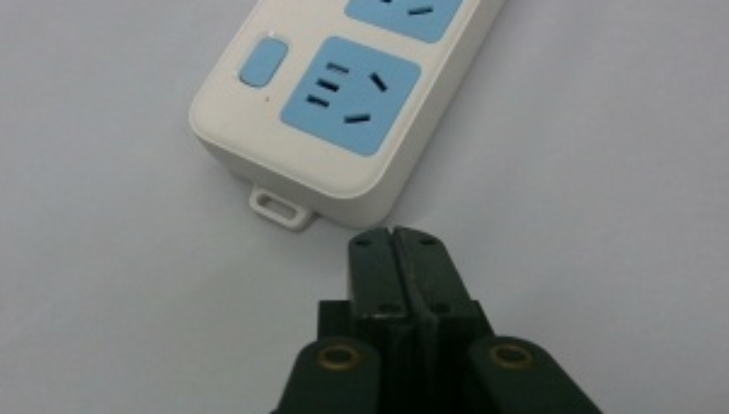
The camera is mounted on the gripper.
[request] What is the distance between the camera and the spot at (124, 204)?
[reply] 0.197 meters.
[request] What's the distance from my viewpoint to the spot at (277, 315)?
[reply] 0.172 meters.
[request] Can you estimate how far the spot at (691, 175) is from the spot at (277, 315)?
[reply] 0.140 meters.
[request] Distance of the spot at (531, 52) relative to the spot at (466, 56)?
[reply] 0.030 meters.
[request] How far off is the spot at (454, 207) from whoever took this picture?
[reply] 0.177 meters.
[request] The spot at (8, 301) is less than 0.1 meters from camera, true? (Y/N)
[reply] N.
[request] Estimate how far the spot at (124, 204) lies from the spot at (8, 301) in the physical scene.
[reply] 0.056 meters.
